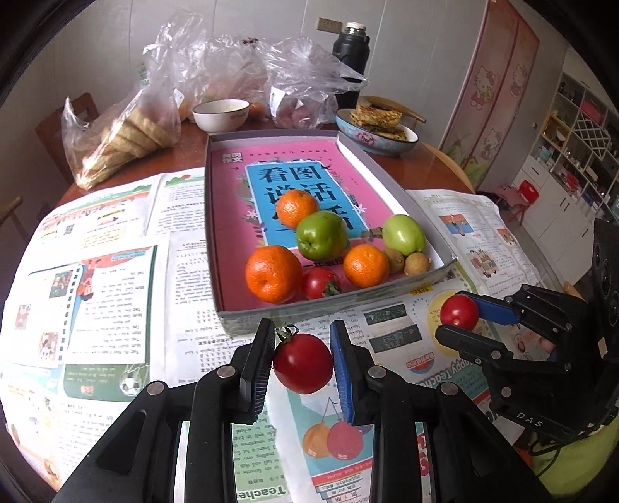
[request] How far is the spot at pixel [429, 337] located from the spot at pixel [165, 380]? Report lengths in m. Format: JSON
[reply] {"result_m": 0.227}
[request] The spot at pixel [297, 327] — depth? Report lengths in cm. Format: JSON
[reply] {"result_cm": 18.2}
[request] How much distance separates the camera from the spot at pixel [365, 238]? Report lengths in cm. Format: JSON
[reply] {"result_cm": 24.9}
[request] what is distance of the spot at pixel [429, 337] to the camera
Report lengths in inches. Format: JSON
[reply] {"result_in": 7.6}
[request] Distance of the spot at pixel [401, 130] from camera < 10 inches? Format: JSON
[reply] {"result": false}
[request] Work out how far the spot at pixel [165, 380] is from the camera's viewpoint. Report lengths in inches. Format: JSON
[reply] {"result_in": 5.6}
